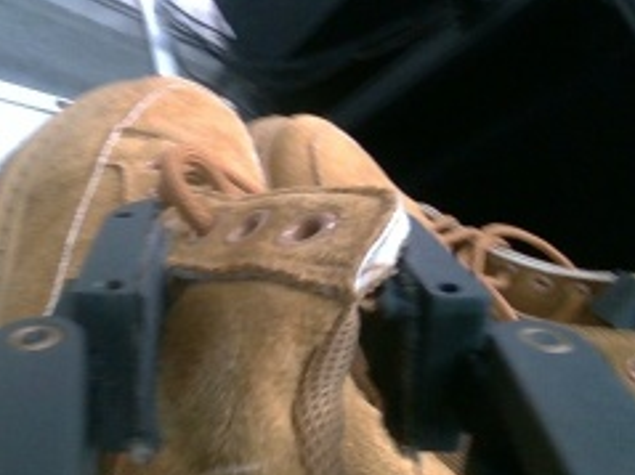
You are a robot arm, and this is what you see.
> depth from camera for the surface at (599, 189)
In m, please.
1.30 metres
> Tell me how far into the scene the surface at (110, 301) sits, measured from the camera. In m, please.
0.08 metres
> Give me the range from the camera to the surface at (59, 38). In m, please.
1.44 metres
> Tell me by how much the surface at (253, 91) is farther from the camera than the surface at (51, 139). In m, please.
1.69 metres
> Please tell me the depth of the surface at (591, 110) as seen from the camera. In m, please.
1.30 metres
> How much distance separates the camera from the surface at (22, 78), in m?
1.28 metres
